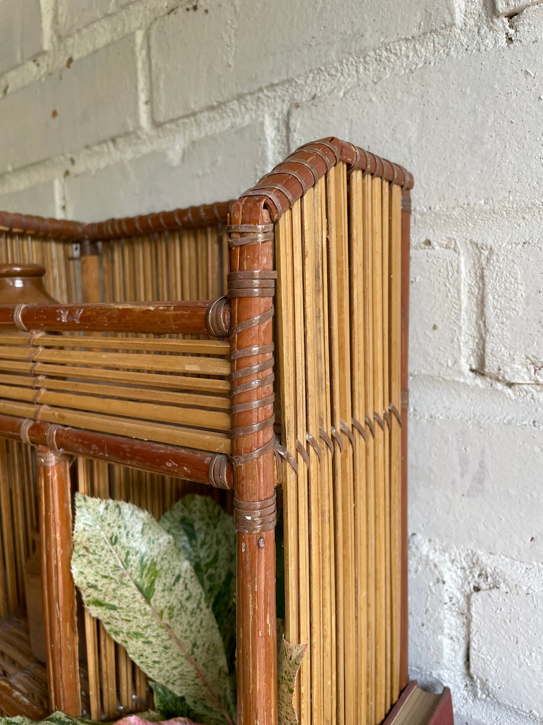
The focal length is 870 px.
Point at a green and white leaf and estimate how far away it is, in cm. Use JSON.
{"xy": [209, 559], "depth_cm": 52.1}
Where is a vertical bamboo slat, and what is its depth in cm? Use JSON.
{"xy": [396, 423], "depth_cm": 50.8}
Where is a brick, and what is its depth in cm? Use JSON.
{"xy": [171, 177], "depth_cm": 64.0}
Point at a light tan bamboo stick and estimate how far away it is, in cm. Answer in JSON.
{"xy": [384, 448], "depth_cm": 49.6}
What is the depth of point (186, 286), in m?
0.601
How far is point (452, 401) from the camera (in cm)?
52.5
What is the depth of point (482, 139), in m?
0.493
